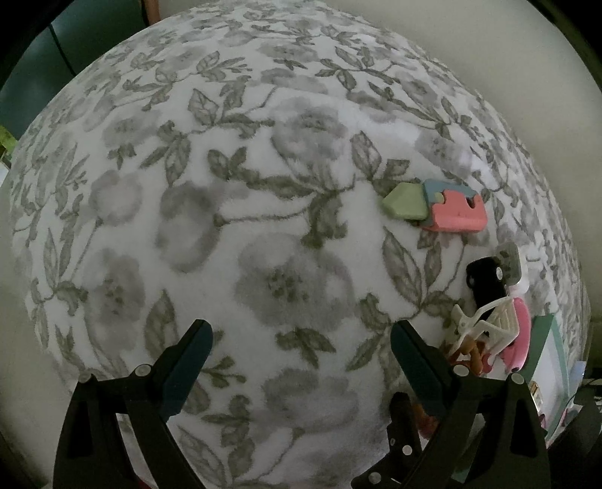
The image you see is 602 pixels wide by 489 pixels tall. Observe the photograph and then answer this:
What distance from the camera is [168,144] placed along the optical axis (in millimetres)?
147

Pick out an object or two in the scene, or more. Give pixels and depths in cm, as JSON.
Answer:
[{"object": "foam block", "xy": [437, 205], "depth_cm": 14.4}]

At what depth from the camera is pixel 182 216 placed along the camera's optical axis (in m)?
0.14

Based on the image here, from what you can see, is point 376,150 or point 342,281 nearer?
point 342,281

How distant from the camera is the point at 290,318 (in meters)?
0.14

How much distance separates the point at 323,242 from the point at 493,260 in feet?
0.45

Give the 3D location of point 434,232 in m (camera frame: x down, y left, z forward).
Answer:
(-0.021, -0.106, 0.161)

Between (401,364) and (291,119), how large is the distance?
0.18m

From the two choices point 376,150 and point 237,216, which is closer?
point 237,216

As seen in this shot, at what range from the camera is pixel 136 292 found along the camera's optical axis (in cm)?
12.4

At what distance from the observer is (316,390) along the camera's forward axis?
0.13 meters

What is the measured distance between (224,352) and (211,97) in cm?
20.9

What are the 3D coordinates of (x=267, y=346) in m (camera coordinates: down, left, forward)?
(0.052, 0.019, 0.130)

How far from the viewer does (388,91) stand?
19.3cm

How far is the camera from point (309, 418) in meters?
0.12

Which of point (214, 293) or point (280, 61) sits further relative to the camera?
point (280, 61)

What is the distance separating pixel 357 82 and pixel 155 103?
0.21 metres

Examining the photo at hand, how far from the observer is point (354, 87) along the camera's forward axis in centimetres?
18.6
